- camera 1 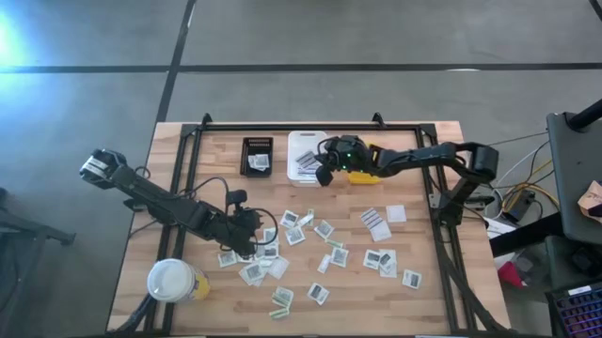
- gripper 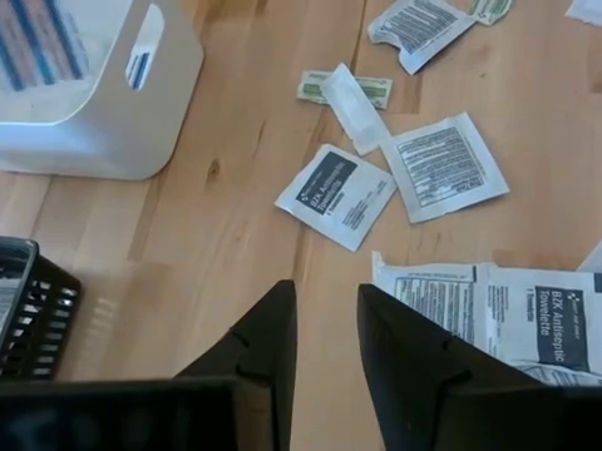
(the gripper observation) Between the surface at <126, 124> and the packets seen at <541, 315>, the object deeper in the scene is the surface at <126, 124>.
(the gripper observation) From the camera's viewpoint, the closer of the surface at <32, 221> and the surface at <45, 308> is the surface at <45, 308>.
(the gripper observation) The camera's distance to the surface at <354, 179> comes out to 9 in.
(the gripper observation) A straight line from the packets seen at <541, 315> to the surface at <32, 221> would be 13 in long.
